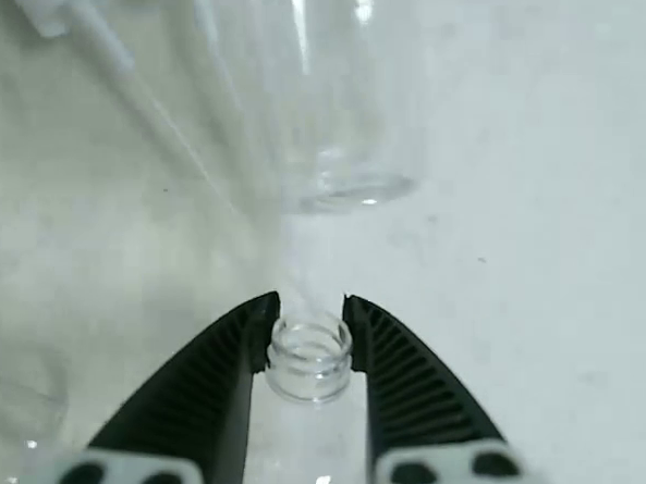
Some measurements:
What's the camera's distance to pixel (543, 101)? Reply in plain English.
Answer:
Estimated at 0.164 m.
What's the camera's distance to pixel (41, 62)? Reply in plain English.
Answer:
Estimated at 0.149 m.
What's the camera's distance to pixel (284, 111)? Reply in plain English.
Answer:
Estimated at 0.155 m.
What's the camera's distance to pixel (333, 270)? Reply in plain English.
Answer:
Estimated at 0.175 m.
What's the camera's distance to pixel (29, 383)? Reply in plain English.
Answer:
Estimated at 0.174 m.
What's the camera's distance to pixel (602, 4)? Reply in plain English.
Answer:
Estimated at 0.157 m.
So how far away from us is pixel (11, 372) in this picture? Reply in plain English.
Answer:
Depth: 0.172 m.
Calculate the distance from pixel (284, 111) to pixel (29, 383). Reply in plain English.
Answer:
Somewhere around 0.131 m.
